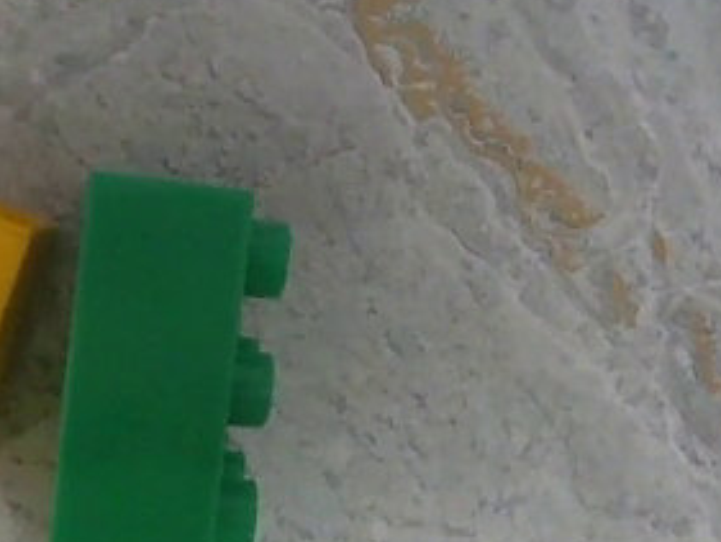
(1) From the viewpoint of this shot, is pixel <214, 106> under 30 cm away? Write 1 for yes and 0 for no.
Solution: 1
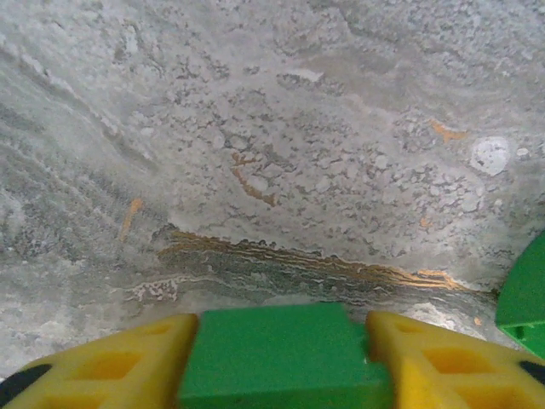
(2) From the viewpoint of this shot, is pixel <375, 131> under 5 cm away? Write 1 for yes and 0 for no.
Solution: 0
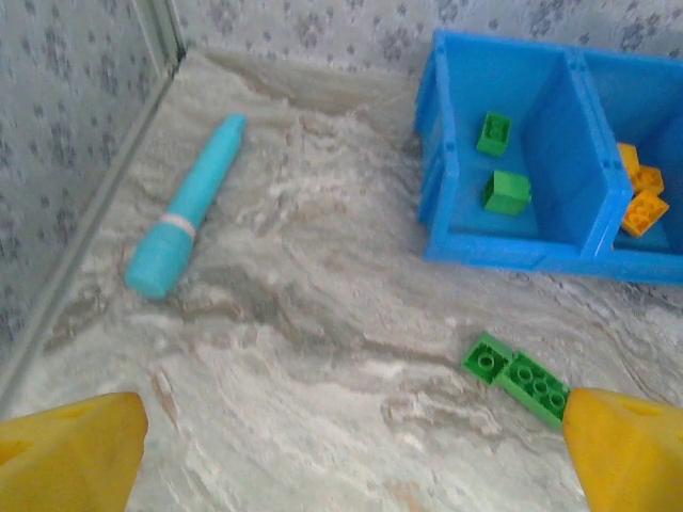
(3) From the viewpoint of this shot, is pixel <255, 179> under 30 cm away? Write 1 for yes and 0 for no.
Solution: 0
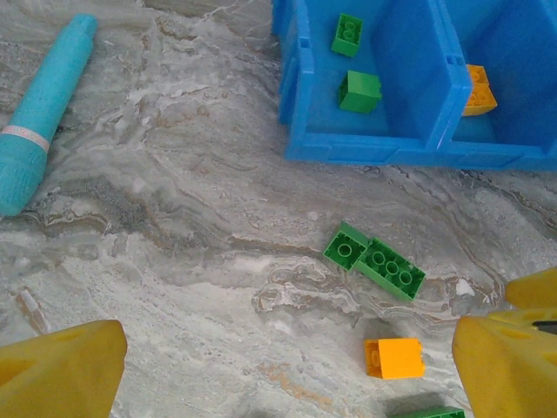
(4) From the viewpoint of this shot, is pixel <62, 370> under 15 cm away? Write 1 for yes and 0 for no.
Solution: 1
